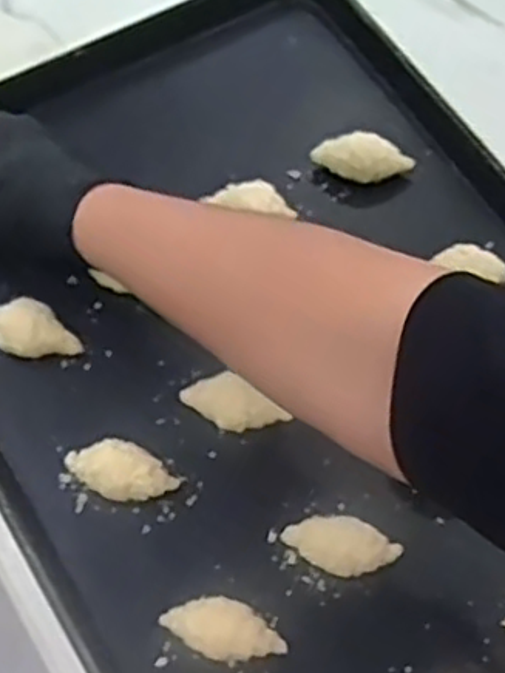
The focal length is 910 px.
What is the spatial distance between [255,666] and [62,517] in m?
0.149

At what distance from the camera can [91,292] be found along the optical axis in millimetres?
628

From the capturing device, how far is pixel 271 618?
0.522 meters

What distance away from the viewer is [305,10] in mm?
754

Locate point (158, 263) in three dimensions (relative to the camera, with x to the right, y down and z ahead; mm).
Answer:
(-50, -38, 494)

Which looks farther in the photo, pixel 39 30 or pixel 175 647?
pixel 39 30

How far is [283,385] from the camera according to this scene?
0.464 metres

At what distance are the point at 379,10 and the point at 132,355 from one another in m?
0.446

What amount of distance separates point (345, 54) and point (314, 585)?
1.413ft

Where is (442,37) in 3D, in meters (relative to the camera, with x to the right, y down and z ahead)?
(0.172, -0.267, 0.856)

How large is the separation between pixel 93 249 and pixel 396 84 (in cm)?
31.9

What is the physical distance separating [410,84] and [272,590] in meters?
0.411

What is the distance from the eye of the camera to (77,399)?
23.49 inches

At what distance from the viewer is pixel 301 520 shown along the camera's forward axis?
542mm

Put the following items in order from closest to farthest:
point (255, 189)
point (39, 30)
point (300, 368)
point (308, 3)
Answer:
1. point (300, 368)
2. point (255, 189)
3. point (308, 3)
4. point (39, 30)

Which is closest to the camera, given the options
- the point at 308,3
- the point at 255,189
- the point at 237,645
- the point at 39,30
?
the point at 237,645

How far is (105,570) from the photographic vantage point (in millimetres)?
532

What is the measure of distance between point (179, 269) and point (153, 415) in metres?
0.138

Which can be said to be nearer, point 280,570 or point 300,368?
point 300,368

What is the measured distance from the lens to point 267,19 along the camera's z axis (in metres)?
0.757

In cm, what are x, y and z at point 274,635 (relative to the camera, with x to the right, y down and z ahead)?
(1.2, 17.0, 50.3)

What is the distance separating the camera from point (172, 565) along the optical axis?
0.537 meters

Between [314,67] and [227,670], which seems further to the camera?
[314,67]
